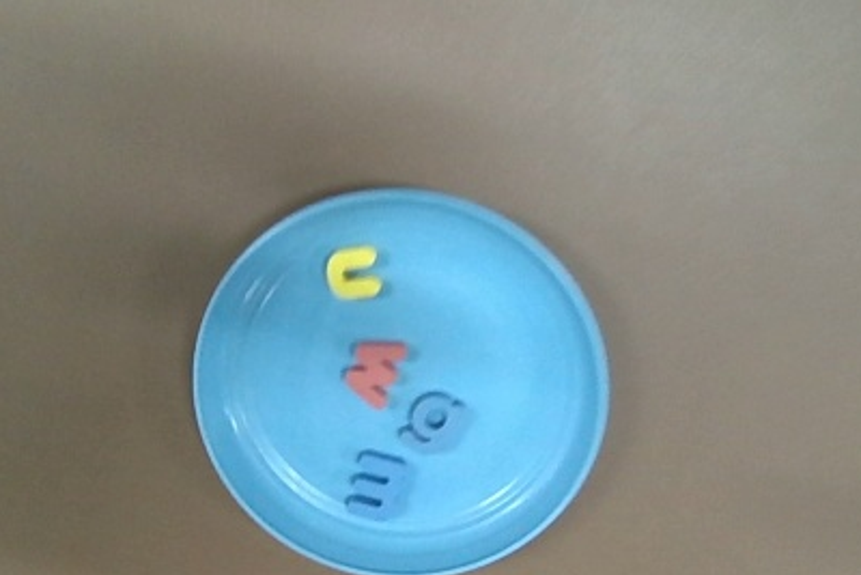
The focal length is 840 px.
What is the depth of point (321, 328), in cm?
40.8
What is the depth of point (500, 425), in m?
0.420
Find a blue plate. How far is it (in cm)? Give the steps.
Position in the image: (403, 386)
Edges: (194, 384), (608, 384)
Apparent size = 608 - 194 = 414 px
Physical size: about 19.7 cm
Distance = focal length * physical size / apparent size = 840 * 19.7 / 414 = 40.0 cm
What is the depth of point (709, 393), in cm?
41.5
